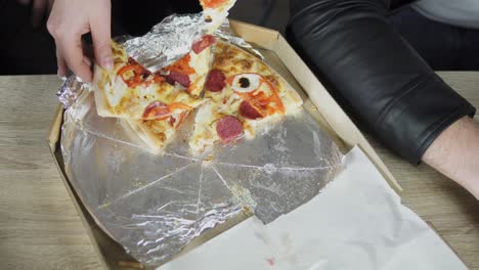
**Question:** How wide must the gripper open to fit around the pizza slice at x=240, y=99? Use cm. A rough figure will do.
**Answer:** 14

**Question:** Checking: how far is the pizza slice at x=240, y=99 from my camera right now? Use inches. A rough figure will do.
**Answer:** 33

